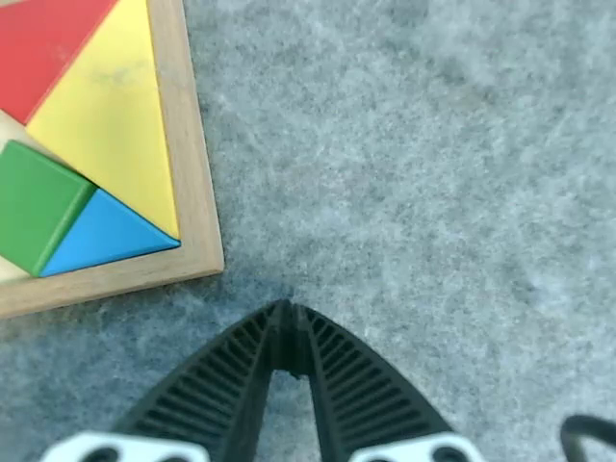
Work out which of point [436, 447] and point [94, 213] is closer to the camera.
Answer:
Point [436, 447].
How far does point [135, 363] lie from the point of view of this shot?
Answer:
13.9 cm.
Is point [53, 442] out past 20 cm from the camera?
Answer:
No.
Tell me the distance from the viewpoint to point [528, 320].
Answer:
12.5 cm.
